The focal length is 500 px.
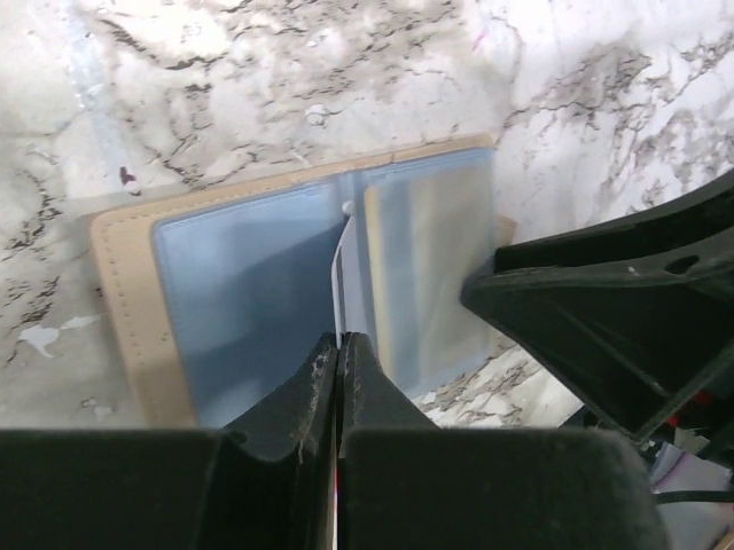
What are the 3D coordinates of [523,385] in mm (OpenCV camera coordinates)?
(87, 62, 276)

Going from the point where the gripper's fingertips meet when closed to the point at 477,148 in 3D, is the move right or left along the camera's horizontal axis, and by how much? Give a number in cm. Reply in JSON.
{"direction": "right", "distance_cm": 5.0}

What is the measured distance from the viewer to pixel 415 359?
0.200 meters

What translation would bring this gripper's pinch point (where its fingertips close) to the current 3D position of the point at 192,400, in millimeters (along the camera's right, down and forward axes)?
(-47, 17, 1)

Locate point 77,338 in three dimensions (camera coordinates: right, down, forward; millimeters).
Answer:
(-77, 17, 131)

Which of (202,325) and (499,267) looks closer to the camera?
(202,325)

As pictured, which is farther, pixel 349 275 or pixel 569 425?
pixel 569 425

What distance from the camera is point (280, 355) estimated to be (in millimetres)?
164

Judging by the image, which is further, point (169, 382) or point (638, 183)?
point (638, 183)

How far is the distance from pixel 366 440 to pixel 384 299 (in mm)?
151

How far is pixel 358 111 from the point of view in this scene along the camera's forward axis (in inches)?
6.68

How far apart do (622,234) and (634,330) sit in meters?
0.042

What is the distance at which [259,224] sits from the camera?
0.149m

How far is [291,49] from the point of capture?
0.150 m

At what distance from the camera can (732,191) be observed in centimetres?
16.5

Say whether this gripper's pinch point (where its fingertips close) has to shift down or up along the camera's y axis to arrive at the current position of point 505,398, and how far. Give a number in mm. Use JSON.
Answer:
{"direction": "down", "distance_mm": 46}

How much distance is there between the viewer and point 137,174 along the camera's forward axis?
13.1cm

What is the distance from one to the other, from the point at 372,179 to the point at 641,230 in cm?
10.3

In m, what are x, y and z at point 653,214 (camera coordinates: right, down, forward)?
(0.107, -0.023, 0.184)

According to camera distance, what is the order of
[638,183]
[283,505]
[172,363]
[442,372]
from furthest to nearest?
[638,183] > [442,372] > [172,363] > [283,505]

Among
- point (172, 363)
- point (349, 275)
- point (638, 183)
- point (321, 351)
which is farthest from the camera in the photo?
point (638, 183)

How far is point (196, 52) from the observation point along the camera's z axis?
134 millimetres

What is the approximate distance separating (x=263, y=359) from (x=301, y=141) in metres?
0.071

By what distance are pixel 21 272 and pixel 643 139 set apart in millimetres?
321

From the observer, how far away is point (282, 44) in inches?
5.83

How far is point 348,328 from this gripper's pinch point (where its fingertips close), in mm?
29

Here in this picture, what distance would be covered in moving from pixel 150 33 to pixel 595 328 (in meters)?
0.165
